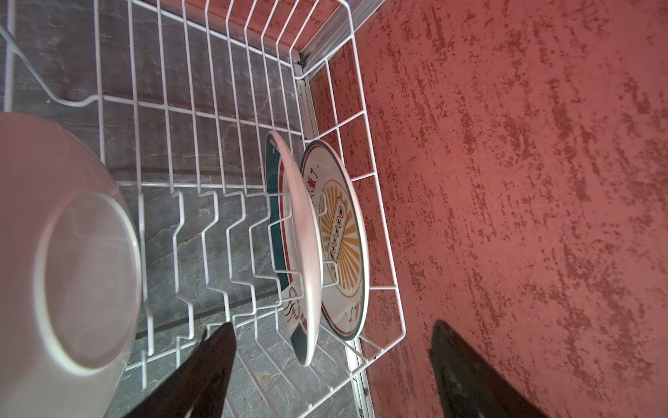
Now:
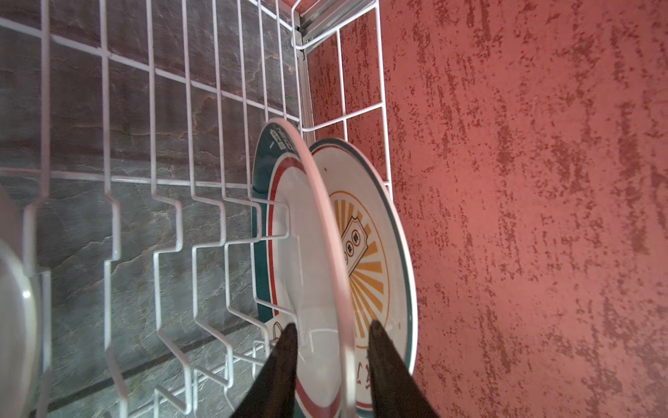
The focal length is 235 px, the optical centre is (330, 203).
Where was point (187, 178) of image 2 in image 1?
[220, 183]
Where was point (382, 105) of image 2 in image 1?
[363, 112]
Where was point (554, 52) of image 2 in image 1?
[493, 48]
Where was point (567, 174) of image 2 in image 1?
[518, 144]
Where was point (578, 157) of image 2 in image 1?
[524, 128]
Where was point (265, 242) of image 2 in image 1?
[279, 228]
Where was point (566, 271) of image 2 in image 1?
[530, 227]
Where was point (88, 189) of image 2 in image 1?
[160, 195]
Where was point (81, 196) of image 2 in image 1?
[157, 198]
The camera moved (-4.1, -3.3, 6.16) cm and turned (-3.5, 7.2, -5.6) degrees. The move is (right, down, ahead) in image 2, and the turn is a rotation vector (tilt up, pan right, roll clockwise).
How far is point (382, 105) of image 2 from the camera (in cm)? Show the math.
Match in image 1: (363, 112)
Lens distortion: small
Without the rotation = (363, 112) rotated by (3.5, -7.2, 5.6) degrees = (343, 99)
Disparity in x = 343 - 382 = -39 px
Pixels from centre = 343 - 330 = 13 px
Depth = (focal length × move right - pixels from centre × move ahead) / disparity = (235 × (-4.1) - 13 × 6.16) / (-39) = (-963.5 - 80.08) / (-39) = -1043.58 / (-39) = 26.8 cm
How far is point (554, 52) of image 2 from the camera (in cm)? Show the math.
Match in image 1: (493, 48)
Lens distortion: small, but non-square pixels can throw off triangulation
Depth by eye ≈ 22.0 cm
